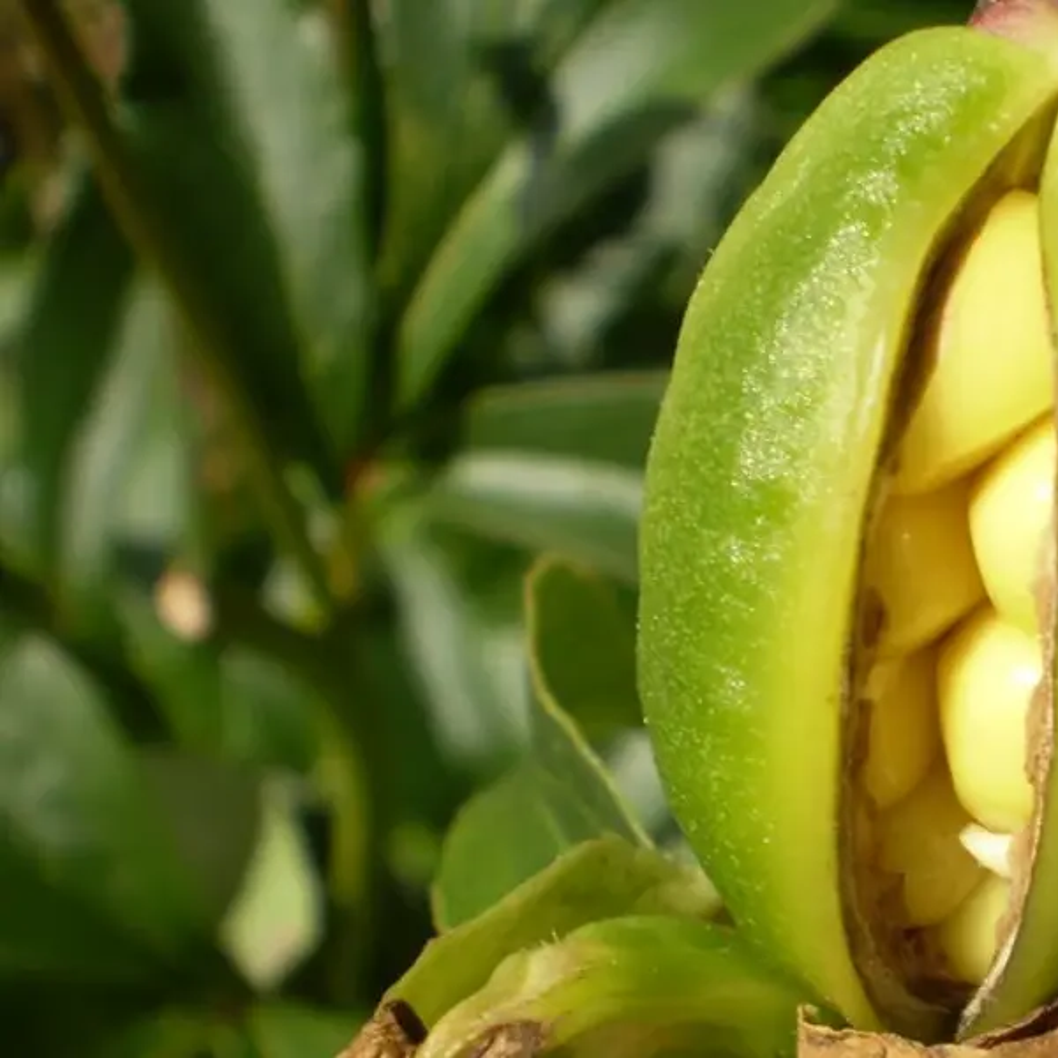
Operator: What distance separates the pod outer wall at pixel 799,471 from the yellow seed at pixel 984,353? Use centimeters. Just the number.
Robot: 0.8
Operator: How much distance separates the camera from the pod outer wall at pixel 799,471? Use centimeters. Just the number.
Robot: 10.4
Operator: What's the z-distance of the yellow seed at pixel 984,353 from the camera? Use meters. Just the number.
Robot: 0.106
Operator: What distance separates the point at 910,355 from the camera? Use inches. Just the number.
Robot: 4.1
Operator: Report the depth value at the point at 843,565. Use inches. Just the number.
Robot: 4.1
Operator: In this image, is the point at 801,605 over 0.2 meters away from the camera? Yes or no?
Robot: No
